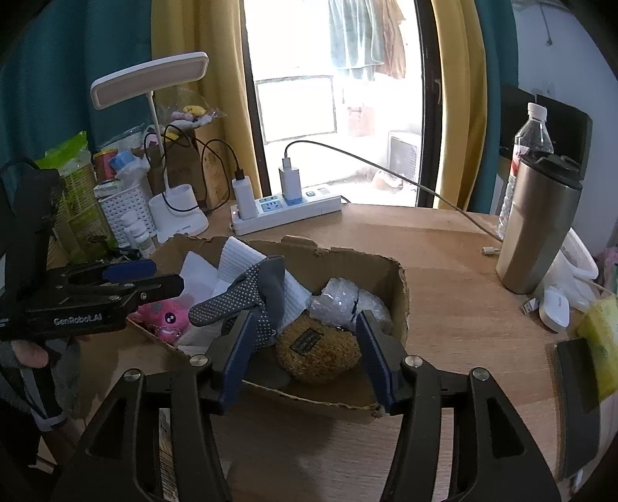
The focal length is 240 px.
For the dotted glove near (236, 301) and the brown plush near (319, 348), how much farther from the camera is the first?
2.5 cm.
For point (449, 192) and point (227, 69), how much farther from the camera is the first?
40.0 cm.
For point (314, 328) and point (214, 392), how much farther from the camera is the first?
12.2 cm.
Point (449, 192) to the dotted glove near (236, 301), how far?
89.9 cm.
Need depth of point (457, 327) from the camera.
19.6 cm.
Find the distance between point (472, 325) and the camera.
19.3 cm.
